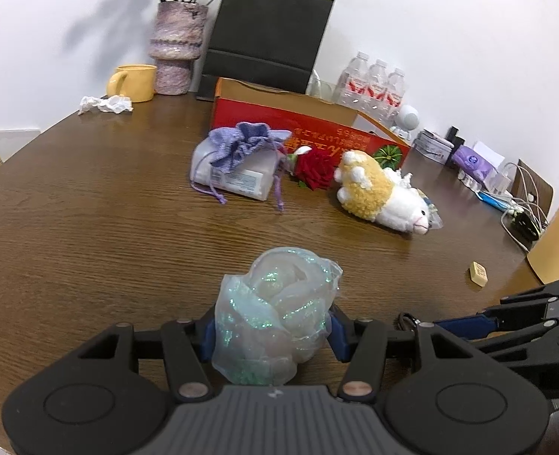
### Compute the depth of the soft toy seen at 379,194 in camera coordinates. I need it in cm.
29.4 cm or so.

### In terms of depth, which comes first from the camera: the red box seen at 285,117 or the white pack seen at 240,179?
Should be the white pack.

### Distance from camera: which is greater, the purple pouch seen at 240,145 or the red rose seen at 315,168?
The red rose, I'd say.

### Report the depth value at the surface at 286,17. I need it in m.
That's 0.524 m.

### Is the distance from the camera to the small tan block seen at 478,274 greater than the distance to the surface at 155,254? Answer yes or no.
yes

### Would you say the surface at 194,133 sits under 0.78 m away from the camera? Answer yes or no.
yes

